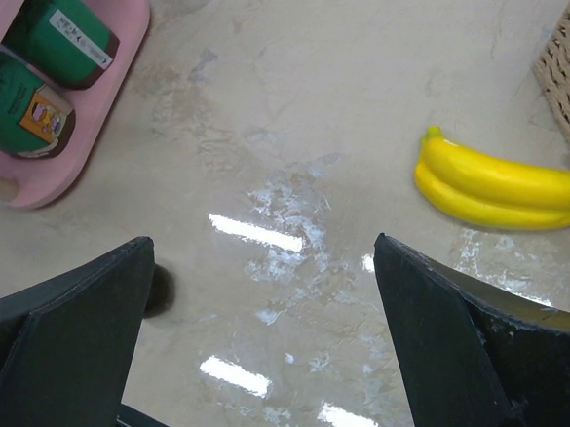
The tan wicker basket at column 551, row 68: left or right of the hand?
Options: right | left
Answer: right
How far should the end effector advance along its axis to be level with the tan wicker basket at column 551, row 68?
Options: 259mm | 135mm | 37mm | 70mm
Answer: 259mm
